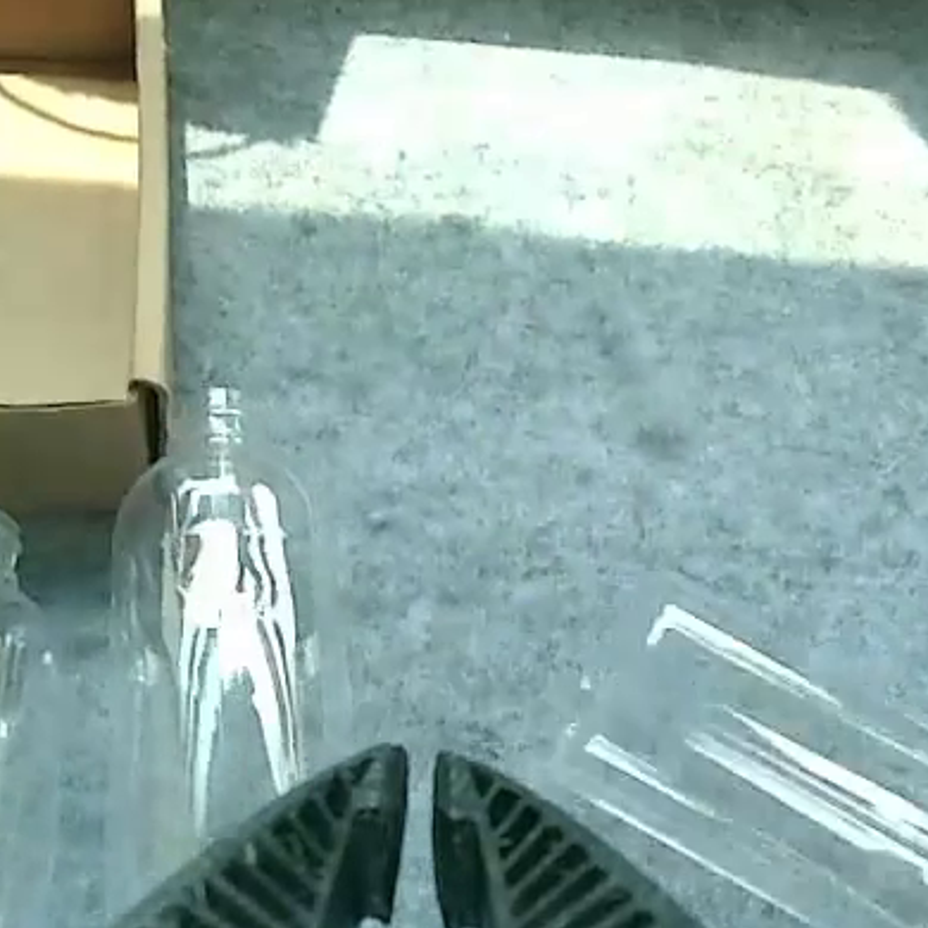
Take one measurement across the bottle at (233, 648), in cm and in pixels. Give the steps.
Real span ≈ 4.4 cm
Edges: (116, 646), (339, 650)
Span in the image = √((339 - 116)² + (650 - 646)²) = 223 px
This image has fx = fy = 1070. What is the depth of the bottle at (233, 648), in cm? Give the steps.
Depth = focal length · real span / span in the image = 1070 · 4.4 / 223 = 21.1 cm
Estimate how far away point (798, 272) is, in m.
0.301
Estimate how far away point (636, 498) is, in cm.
25.3
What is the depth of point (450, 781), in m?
0.120
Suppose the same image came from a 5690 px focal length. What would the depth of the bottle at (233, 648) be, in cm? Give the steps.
Depth = focal length · real span / span in the image = 5690 · 4.4 / 223 = 112.3 cm
